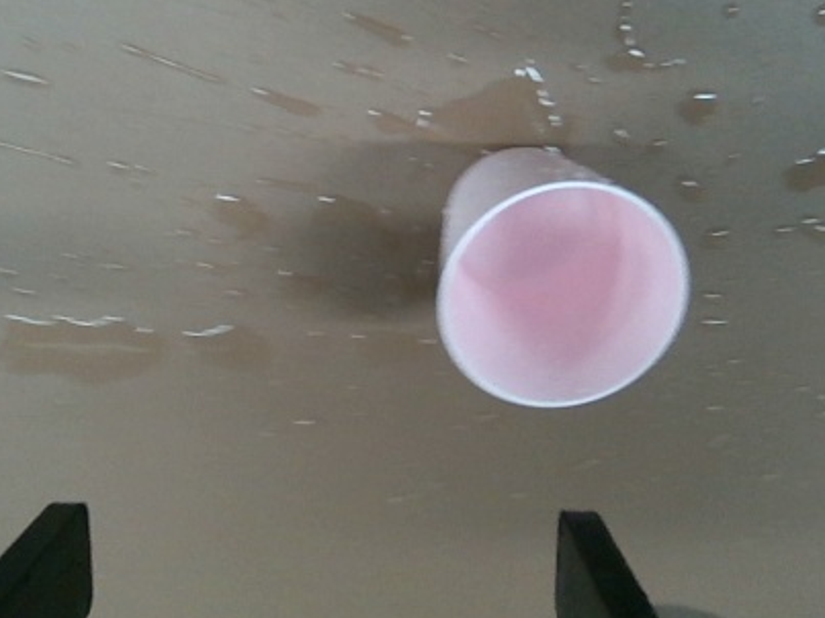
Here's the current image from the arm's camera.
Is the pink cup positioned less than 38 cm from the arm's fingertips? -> Yes.
